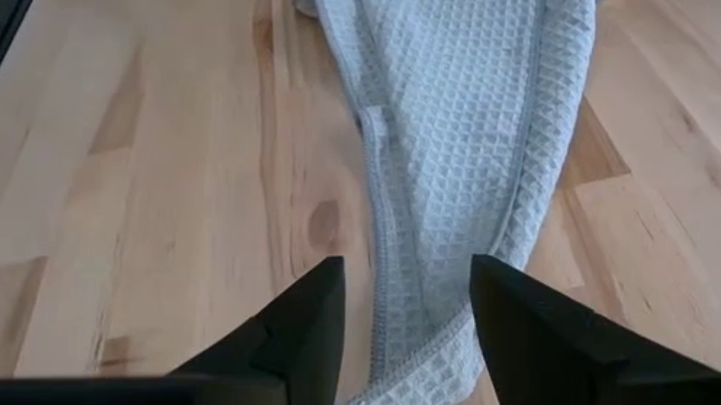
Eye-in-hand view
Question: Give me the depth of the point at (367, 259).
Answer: 22.4 centimetres

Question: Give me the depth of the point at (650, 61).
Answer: 26.4 centimetres

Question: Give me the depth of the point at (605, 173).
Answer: 22.7 centimetres

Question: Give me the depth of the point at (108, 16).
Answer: 40.0 centimetres

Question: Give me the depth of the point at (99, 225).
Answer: 26.6 centimetres

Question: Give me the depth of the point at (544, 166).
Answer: 22.0 centimetres

